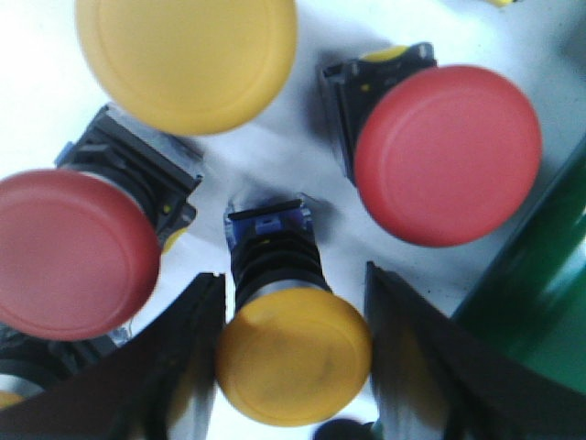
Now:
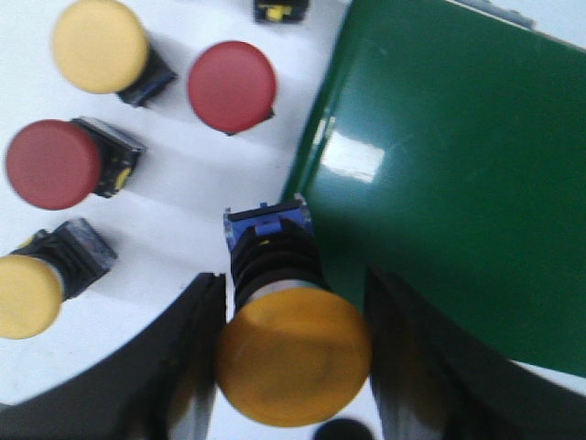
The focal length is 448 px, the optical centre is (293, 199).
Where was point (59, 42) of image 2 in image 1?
[119, 13]
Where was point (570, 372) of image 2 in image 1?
out of view
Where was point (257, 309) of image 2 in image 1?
moved
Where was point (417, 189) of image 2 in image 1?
out of view
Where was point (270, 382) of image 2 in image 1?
moved
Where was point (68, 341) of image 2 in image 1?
hidden
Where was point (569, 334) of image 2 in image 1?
out of view
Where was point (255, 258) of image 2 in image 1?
on the gripper
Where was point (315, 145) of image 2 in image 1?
[556, 280]
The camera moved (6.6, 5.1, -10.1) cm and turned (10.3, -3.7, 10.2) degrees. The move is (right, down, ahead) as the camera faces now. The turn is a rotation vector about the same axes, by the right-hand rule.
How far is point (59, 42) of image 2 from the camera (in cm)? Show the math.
In image 1: (119, 13)
Lens distortion: small
Without the rotation = (119, 13) rotated by (-10.3, 3.7, -10.2) degrees = (138, 133)
Parallax in y = 133 - 42 = 91 px
Pixels from centre = 133 - 199 = -66 px
Depth = (focal length * move down - pixels from centre * move ahead) / parallax = (448 * 5.1 - (-66) * (-10.1)) / 91 = (2284.8 - 666.6) / 91 = 1618.2 / 91 = 17.8 cm
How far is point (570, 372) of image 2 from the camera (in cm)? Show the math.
In image 1: out of view, so can't triangulate
Estimated depth ≈ 23.0 cm
